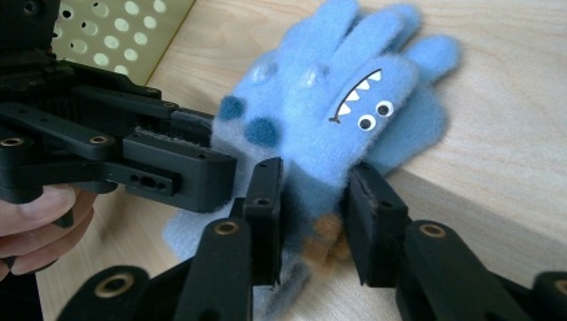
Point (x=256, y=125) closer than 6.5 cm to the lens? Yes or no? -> No
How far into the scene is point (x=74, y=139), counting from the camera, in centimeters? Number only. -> 9.8
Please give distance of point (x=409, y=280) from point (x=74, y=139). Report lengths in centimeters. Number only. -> 11.0
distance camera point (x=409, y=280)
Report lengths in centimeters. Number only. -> 6.2
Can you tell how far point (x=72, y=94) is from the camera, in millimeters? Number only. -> 139
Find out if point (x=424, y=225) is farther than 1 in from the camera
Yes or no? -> Yes
